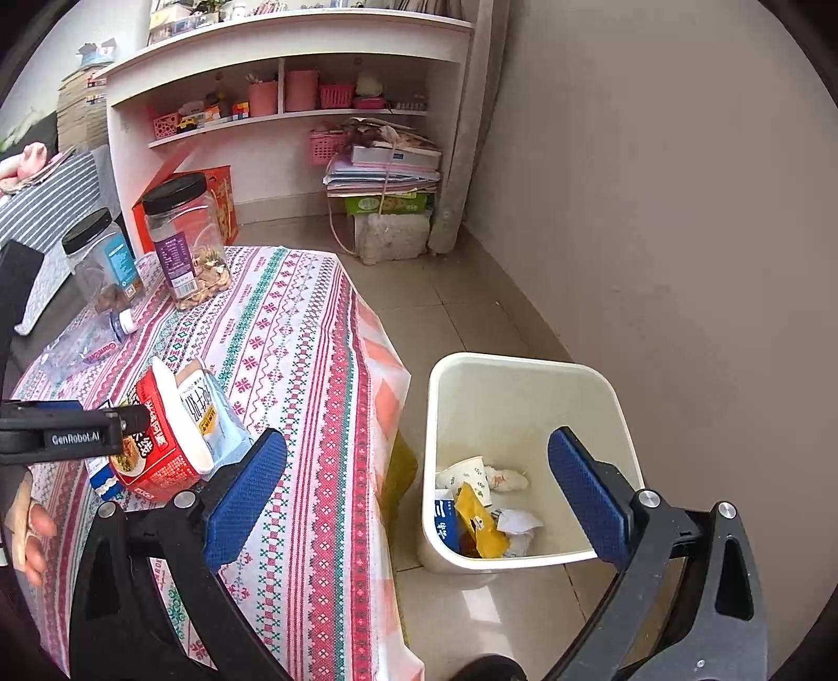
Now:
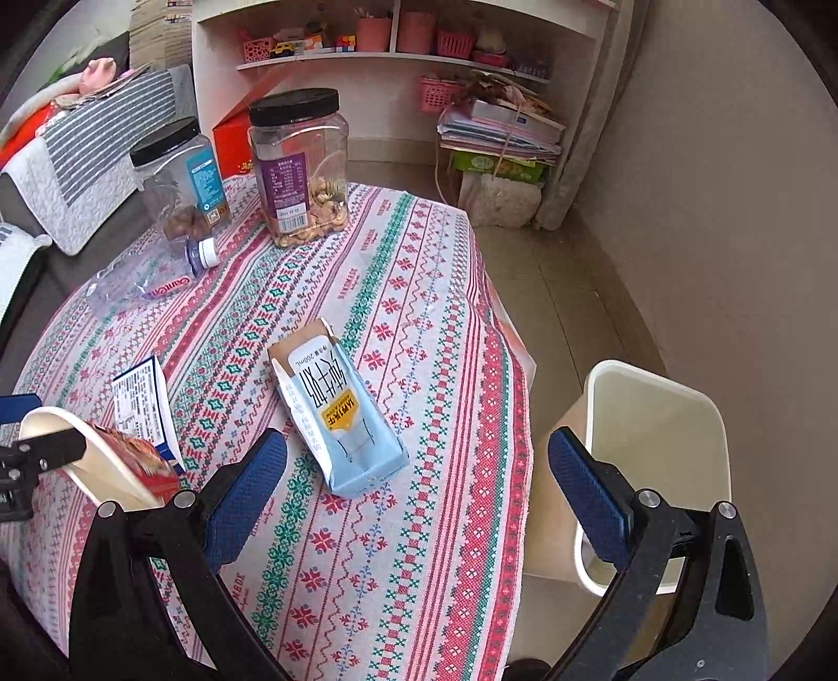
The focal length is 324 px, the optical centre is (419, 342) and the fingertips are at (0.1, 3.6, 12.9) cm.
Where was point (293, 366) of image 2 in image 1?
[181, 395]
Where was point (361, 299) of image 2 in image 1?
[234, 341]
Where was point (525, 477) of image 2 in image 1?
[367, 462]
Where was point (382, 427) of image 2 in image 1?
[231, 426]
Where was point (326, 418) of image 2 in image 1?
[201, 428]
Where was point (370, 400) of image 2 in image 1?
[225, 409]
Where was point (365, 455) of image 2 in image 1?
[220, 446]
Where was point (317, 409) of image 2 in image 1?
[196, 422]
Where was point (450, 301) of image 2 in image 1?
[303, 331]
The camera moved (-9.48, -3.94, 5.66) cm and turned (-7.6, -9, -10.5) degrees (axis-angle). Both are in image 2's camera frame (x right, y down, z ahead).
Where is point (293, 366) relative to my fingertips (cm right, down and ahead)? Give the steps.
Same point in image 1: (181, 395)
Lens distortion: noticeable, but triangulation still works here
Corrected for the turn = (181, 395) rotated by (7.6, 9, 10.5) degrees = (251, 313)
Disparity in y = 313 - 366 = -53 px
Pixels from centre = 313 - 342 = -29 px
Depth = (focal length * move down - pixels from centre * move ahead) / disparity = (324 * (-3.94) - (-29) * 5.66) / (-53) = (-1276.56 - (-164.14)) / (-53) = -1112.42 / (-53) = 21.0 cm
Right of the camera ≈ -8.7 cm
Down from the camera ≈ 1.7 cm
From the fingertips = (right, down, depth) - fingertips = (-8.7, 1.7, 21.0) - (0.1, 3.6, 12.9) = (-8.8, -1.9, 8.1) cm
Is that point where the fingertips would close? no
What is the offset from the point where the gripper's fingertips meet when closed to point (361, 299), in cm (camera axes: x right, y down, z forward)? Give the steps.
Same point in image 1: (234, 341)
Lens distortion: too large to triangulate
Estimated depth ≈ 28.7 cm
Right of the camera = (x - centre x) * depth / focal length = (361 - 419) * 28.7 / 324 = -5.1 cm
Down from the camera = (y - centre y) * depth / focal length = (299 - 342) * 28.7 / 324 = -3.8 cm
From the fingertips = (right, down, depth) - fingertips = (-5.1, -3.8, 28.7) - (0.1, 3.6, 12.9) = (-5.2, -7.4, 15.8) cm
Is that point where the fingertips would close? no
